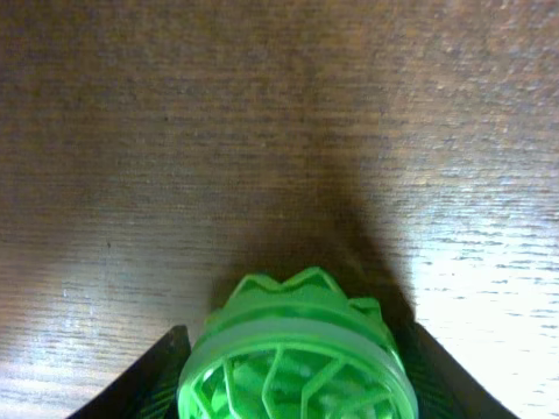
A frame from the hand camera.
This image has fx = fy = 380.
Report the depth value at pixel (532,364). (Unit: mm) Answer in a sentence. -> The camera sees pixel (532,364) at a depth of 98 mm.
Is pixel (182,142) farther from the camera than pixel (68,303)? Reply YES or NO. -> NO.
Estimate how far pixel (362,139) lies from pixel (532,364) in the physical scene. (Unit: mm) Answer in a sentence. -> In the real scene, pixel (532,364) and pixel (362,139) are separated by 76 mm, point to point.
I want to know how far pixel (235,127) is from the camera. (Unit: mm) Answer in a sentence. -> Pixel (235,127) lies at roughly 82 mm from the camera.
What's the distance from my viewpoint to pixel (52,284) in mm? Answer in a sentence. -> The scene depth at pixel (52,284) is 104 mm.
